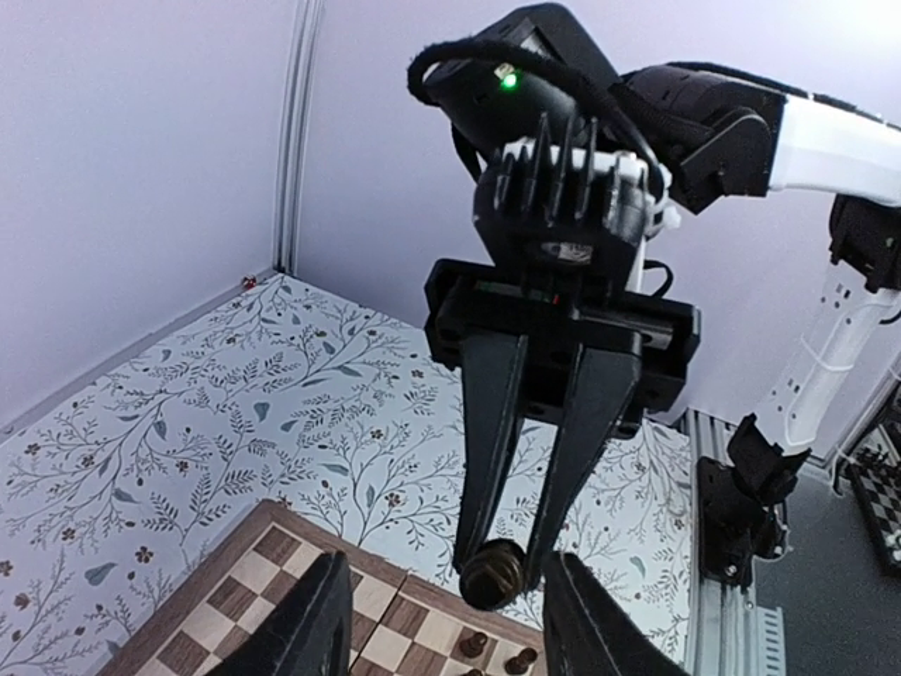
1. Q: lateral offset of the board at (411,626) from the end effector's fingertips. Give it in centimeters. Answer in a sentence.
Taken left-right from the claw, the board at (411,626) is located 2.7 cm left.
2. Q: lateral offset of the small pawn at (527,655) from the end effector's fingertips. Give it in centimeters. Answer in a sentence.
Taken left-right from the claw, the small pawn at (527,655) is located 5.6 cm right.
3. up or down, gripper frame, gripper line to the board at (411,626), how far
Give it in centimeters. Answer in a sentence.
In the end effector frame, the vertical misalignment between the approach axis and the board at (411,626) is 25.1 cm down.
4. Find the depth of the board at (411,626). Give it in centimeters. Answer in a sentence.
Along the camera's viewing axis, the board at (411,626) is 31.7 cm out.
5. Before grasping, in my camera's picture, do I need to go up or down to point straight at the small pawn at (527,655)? Answer in a sentence.
Going by the hand-eye camera, the hand must shift toward the small pawn at (527,655) down.
